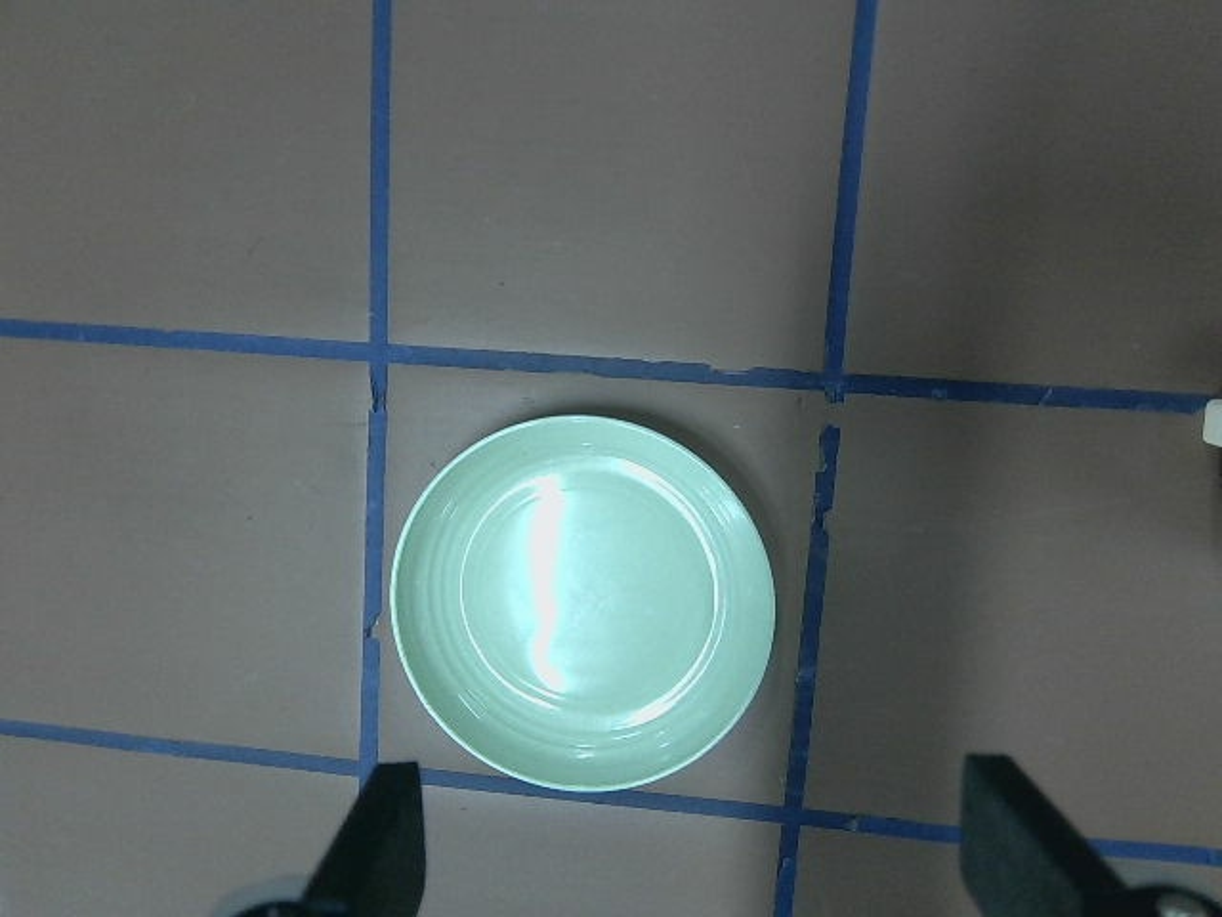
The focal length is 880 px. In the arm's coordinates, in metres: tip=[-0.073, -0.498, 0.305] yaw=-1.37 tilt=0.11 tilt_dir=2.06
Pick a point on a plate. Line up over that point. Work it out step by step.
Plate: pixel (583, 602)
Spot straight below the gripper: (699, 491)
Gap right in the image ≈ -0.063 m
Gap up in the image ≈ -0.063 m
Image right, in the arm's axes = (cos(yaw), sin(yaw)) = (cos(-1.37), sin(-1.37)) = (0.199, -0.980)
Image up, in the arm's axes = (-sin(yaw), cos(yaw)) = (0.980, 0.199)
Move = gap right * image right + gap up * image up = -0.063 * (0.199, -0.980) + (-0.063) * (0.980, 0.199) = (-0.074, 0.049) m
Goal = tip + move = (-0.073, -0.498) + (-0.074, 0.049) = (-0.147, -0.449) m
Length of the move = sqrt((-0.074)^2 + 0.049^2) = 0.089 m
Already lined up (within 0.02 m)? 0.089 >= 0.02, so no
